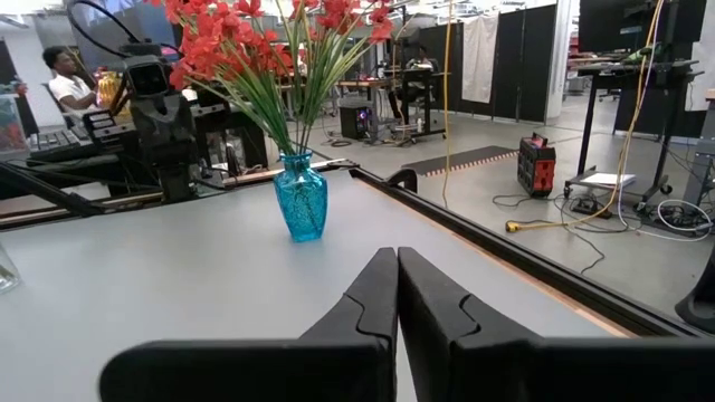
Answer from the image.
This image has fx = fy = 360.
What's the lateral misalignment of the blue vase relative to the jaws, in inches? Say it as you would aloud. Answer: left by four inches
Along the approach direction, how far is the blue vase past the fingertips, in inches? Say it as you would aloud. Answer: sixteen inches
